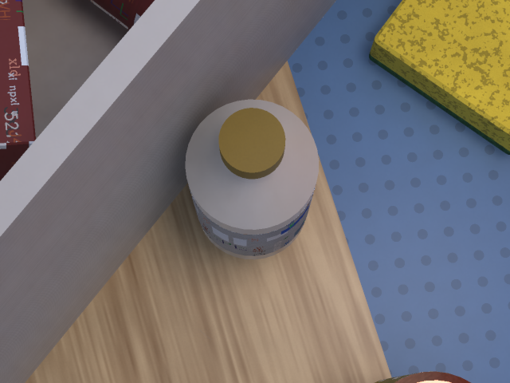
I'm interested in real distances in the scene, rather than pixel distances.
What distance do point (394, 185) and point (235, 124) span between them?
17.4 cm

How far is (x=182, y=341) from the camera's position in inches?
22.71

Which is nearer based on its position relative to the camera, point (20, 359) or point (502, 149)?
point (20, 359)

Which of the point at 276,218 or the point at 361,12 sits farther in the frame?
the point at 361,12

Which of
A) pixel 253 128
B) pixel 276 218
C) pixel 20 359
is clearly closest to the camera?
pixel 253 128

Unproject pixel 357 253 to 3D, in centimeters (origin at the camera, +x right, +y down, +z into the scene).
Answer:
(6.0, 3.6, 58.8)

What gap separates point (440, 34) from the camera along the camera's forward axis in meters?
0.58

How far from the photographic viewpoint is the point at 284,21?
0.54 m

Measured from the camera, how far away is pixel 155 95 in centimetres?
41.9

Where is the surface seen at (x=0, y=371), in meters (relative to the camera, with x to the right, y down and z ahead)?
(-0.128, 0.090, 0.503)

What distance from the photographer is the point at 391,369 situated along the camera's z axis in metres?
0.57

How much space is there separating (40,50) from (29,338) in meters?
0.19

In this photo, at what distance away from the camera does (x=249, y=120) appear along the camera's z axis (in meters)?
0.45

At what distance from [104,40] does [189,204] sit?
11.4cm

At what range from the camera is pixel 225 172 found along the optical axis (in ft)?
1.53

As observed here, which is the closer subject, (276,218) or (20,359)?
(276,218)

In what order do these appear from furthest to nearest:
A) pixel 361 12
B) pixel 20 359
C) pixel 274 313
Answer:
pixel 361 12 → pixel 274 313 → pixel 20 359

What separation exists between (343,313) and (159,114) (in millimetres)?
195

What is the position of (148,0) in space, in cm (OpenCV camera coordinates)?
(-5.9, -10.5, 55.2)

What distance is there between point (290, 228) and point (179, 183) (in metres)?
0.09

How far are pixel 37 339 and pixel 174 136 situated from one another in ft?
0.44

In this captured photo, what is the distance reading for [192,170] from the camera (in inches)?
19.17

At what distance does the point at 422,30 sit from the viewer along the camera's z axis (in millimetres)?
582
